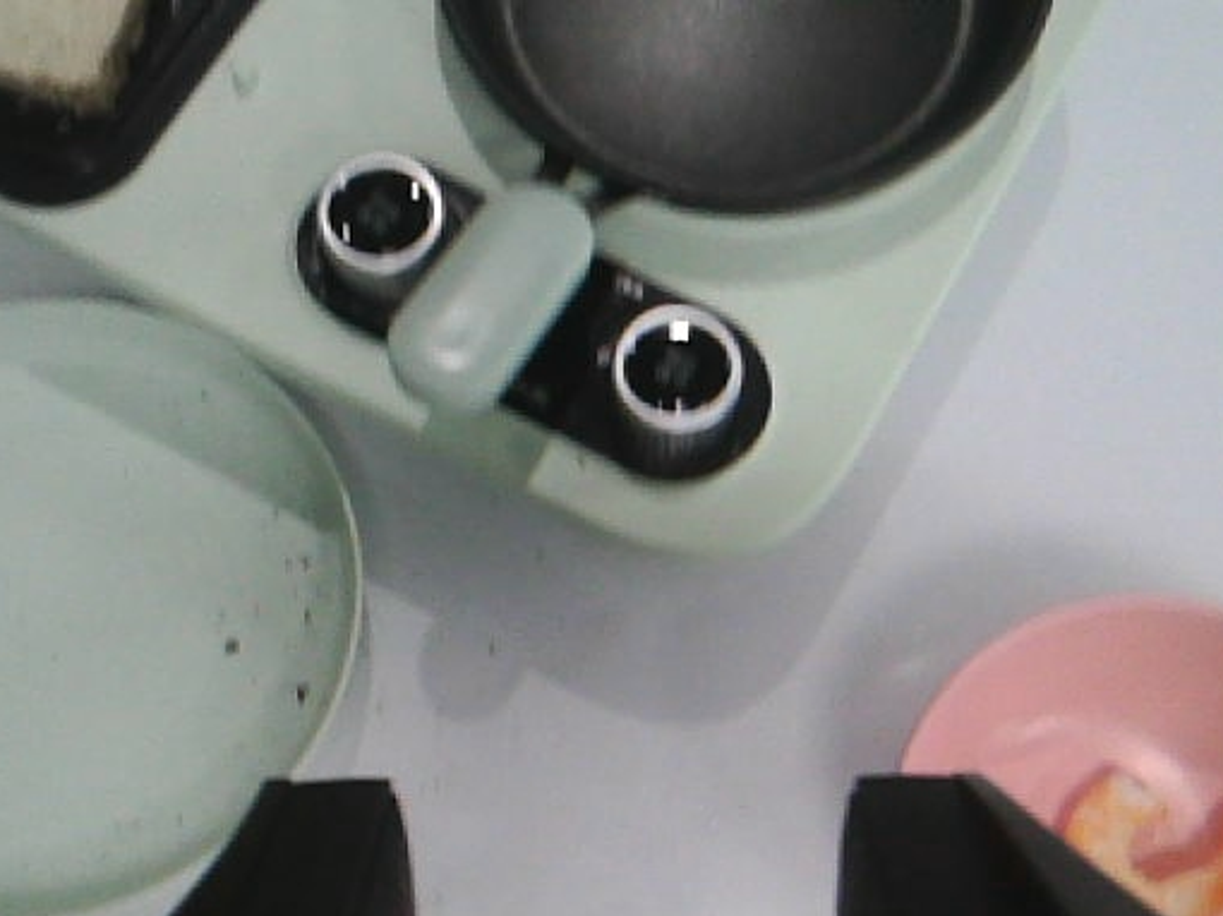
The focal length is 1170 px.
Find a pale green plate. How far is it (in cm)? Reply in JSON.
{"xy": [101, 550], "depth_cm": 35.3}
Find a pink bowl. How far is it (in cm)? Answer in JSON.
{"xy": [1188, 696], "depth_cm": 32.1}
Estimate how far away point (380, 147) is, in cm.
32.0
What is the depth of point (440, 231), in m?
0.296
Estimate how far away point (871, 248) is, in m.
0.317
